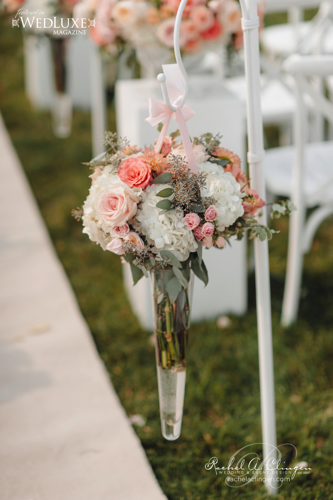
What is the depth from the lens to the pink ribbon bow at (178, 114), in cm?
227.7
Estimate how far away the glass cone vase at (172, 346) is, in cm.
241.4
